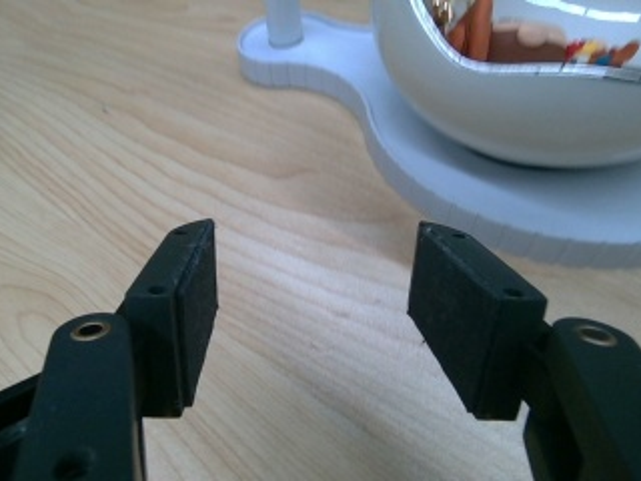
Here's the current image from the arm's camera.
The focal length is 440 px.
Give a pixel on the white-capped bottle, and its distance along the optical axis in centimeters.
not in this picture
